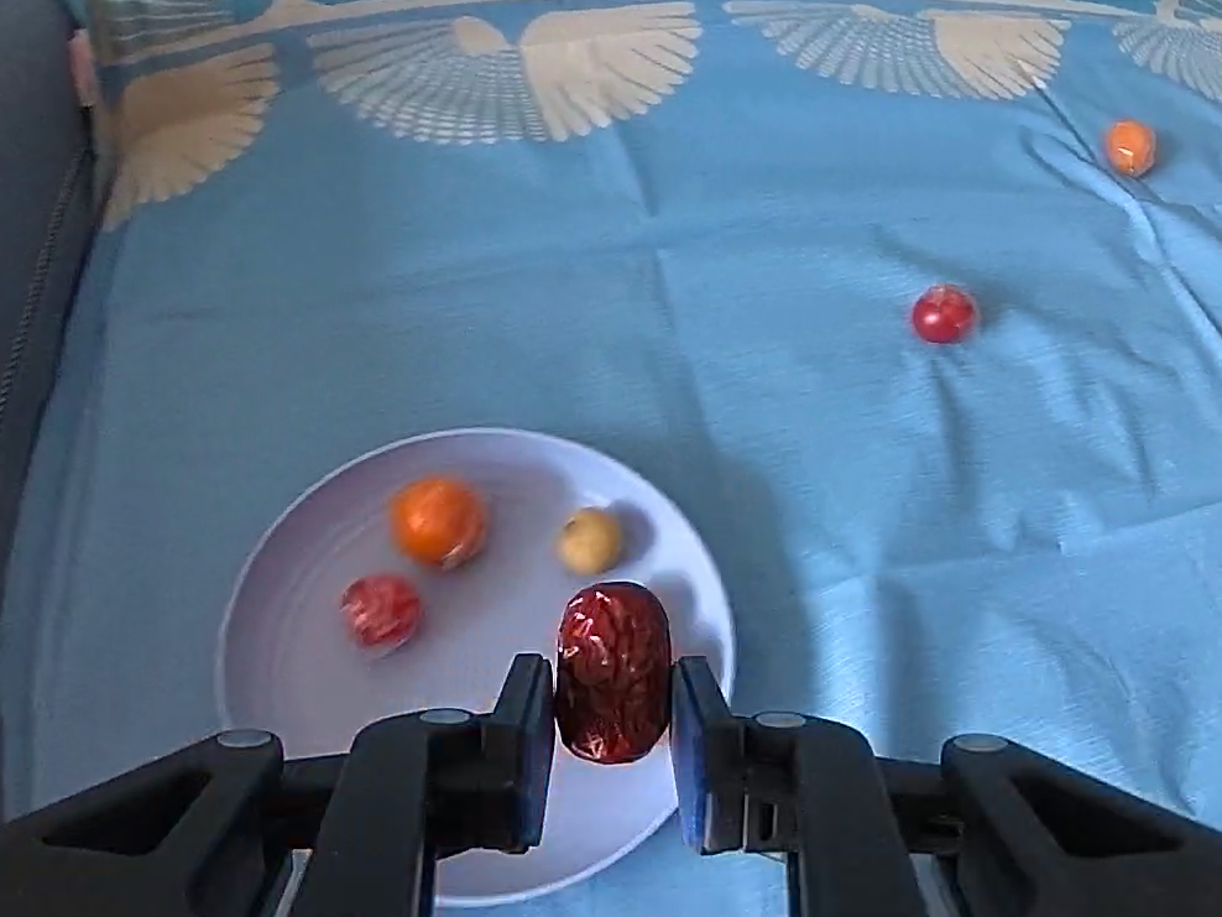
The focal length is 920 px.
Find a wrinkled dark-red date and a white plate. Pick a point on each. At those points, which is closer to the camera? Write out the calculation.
Wrinkled dark-red date: pixel (611, 675), depth ~ 14.6 cm
White plate: pixel (297, 604), depth ~ 36.0 cm
Compare the depths: 14.6 < 36.0
Closer: wrinkled dark-red date
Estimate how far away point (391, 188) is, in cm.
52.9
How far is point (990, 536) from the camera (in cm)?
39.0
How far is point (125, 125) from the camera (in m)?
0.558
